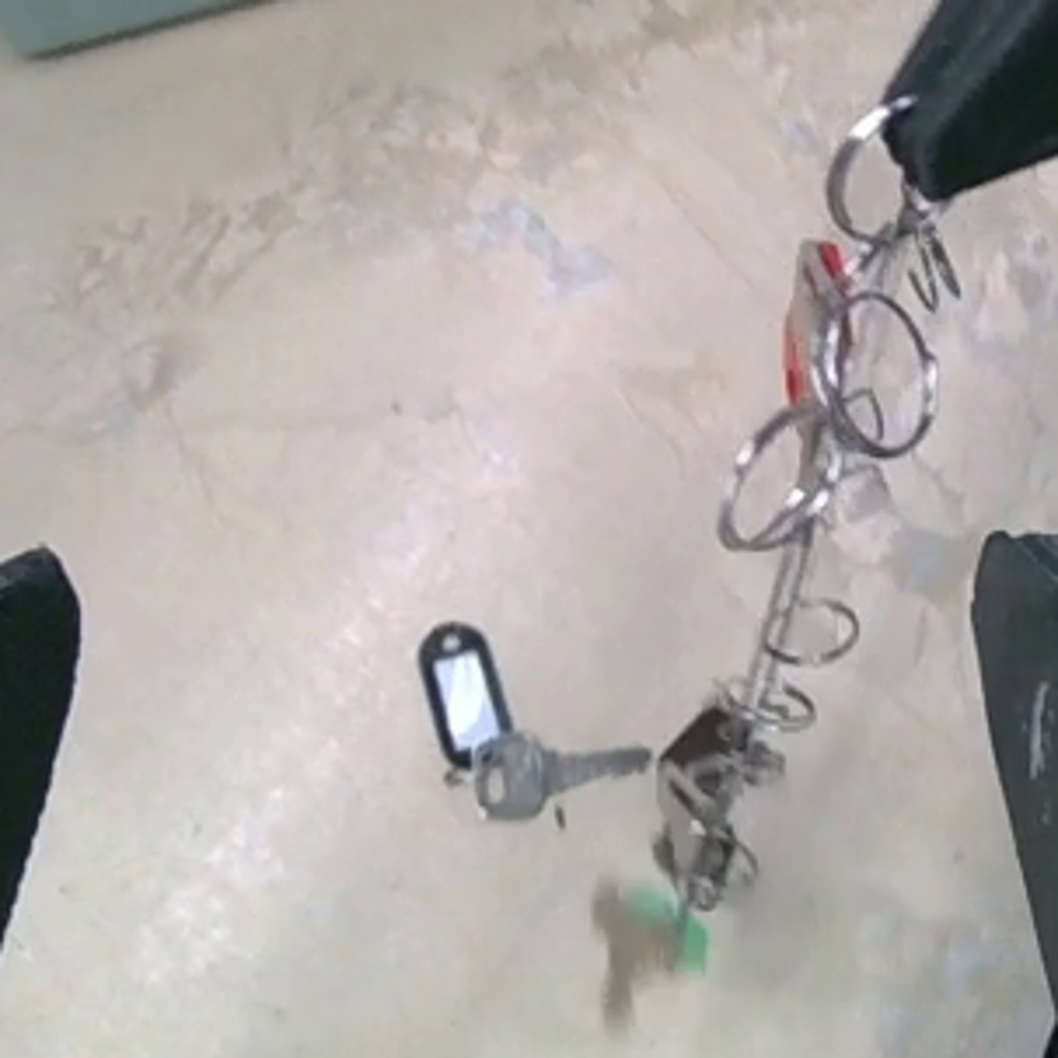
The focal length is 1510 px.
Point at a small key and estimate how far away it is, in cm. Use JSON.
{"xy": [525, 773], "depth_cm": 44.4}
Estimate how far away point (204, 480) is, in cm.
50.9
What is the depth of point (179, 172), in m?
0.594
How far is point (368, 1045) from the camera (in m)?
0.400
